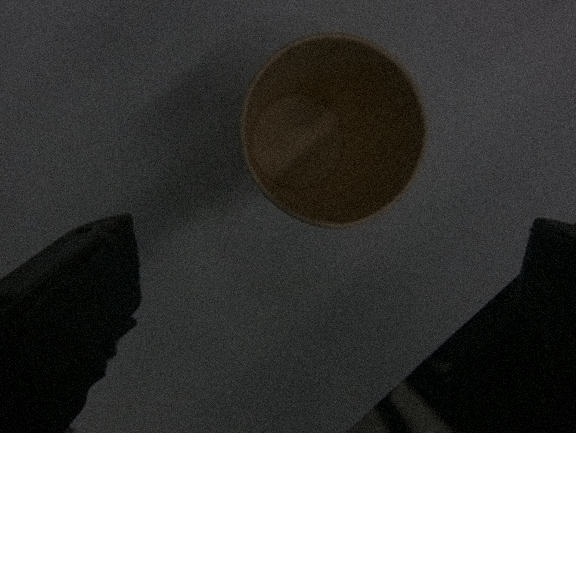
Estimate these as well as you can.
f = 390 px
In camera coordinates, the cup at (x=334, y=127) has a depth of 225 mm.
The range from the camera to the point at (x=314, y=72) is 184 mm.
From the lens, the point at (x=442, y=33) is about 231 mm away.
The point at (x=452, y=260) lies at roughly 255 mm from the camera.
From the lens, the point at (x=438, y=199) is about 247 mm away.
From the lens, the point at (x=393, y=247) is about 247 mm away.
